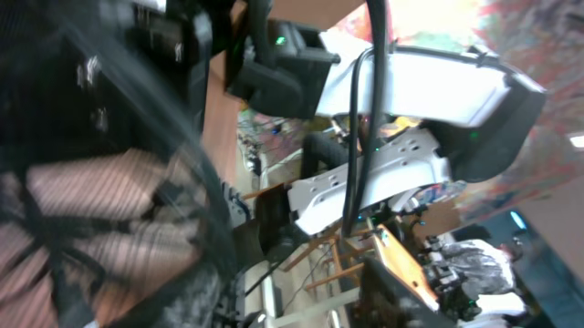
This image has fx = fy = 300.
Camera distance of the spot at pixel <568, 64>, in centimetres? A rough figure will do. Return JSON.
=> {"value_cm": 260}
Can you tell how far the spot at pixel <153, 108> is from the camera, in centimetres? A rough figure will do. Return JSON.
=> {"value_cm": 13}
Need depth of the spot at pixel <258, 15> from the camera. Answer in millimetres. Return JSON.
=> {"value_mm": 192}
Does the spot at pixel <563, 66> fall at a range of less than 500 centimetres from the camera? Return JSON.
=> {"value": true}
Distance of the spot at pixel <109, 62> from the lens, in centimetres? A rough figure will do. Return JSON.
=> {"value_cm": 11}
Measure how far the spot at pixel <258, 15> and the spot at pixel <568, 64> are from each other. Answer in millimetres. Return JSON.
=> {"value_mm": 3543}
